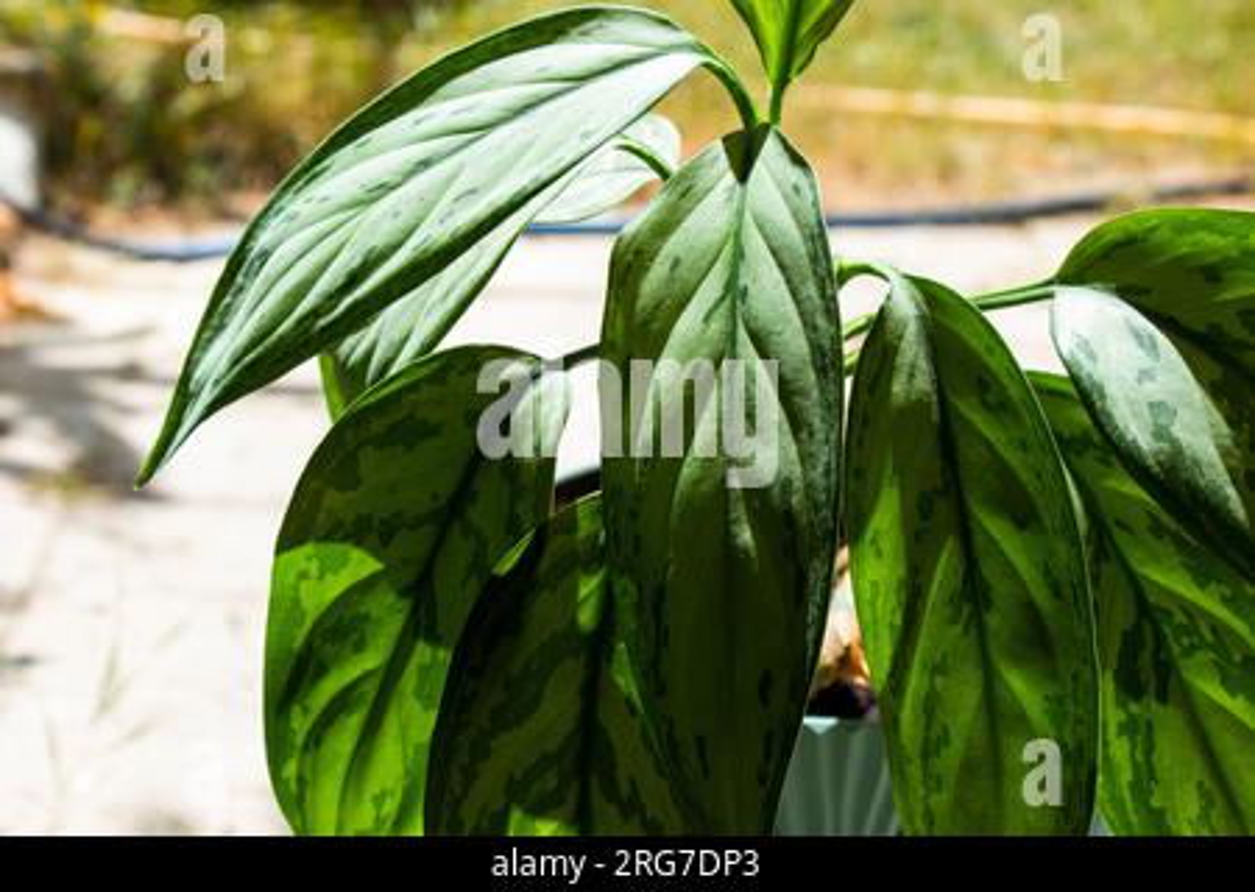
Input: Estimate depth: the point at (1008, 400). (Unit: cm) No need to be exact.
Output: Roughly 80cm from the viewpoint.
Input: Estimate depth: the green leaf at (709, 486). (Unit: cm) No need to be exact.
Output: Roughly 76cm from the viewpoint.
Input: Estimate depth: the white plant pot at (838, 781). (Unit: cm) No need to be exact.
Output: Roughly 99cm from the viewpoint.
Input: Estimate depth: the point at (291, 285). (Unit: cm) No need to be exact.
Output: Roughly 77cm from the viewpoint.
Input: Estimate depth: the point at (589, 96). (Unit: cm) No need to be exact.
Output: Roughly 80cm from the viewpoint.
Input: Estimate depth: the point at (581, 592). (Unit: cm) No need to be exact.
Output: Roughly 85cm from the viewpoint.
